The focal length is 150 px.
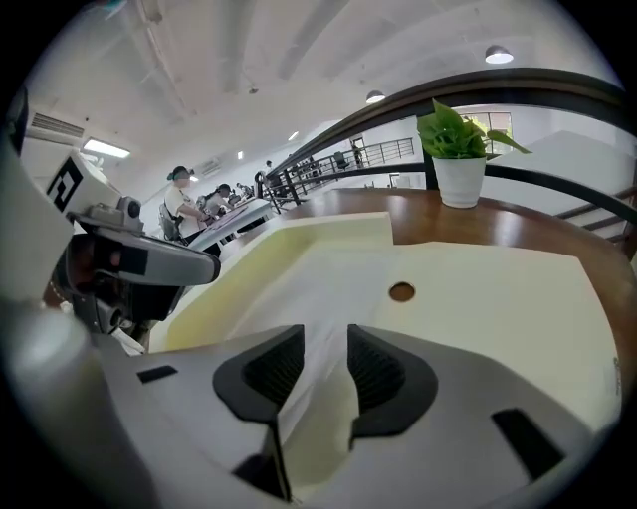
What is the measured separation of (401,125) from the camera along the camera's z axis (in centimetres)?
400.8

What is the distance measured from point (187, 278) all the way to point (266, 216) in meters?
1.083

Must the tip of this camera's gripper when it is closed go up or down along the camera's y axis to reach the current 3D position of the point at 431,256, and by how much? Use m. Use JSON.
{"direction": "up", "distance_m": 0.048}

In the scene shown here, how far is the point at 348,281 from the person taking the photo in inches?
7.32

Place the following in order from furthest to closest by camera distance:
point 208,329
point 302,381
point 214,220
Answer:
point 214,220 > point 208,329 > point 302,381

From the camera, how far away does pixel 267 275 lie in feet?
0.810

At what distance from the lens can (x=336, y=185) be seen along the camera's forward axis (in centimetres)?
453.5

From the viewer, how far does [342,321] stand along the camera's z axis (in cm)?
14.5

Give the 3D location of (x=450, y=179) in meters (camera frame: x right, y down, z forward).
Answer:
(0.235, -0.135, 0.210)

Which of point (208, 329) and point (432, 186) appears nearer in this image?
point (208, 329)

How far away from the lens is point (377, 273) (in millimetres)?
178

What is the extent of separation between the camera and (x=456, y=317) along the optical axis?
0.100m

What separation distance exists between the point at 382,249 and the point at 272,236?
182mm

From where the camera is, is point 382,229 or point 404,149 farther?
point 404,149

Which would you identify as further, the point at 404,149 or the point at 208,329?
the point at 404,149

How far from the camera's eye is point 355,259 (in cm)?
21.5

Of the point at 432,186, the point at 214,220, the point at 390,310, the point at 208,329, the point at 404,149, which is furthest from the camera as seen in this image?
the point at 404,149

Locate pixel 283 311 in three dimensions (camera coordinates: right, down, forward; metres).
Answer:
(-0.050, 0.076, 0.184)

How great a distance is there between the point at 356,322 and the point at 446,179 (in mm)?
297

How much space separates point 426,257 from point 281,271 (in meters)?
0.222

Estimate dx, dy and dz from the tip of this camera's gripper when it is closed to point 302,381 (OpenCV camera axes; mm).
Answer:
(-11, 60, 2)

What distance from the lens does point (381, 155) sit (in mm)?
4531

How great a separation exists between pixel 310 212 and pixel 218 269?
17.53 inches

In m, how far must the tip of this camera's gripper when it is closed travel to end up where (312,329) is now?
0.052

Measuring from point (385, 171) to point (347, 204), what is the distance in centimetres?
24.1

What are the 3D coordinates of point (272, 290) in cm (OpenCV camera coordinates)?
(-7.8, 5.9, 22.6)

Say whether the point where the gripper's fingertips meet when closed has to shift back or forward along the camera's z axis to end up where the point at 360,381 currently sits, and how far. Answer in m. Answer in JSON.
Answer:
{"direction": "back", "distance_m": 0.021}
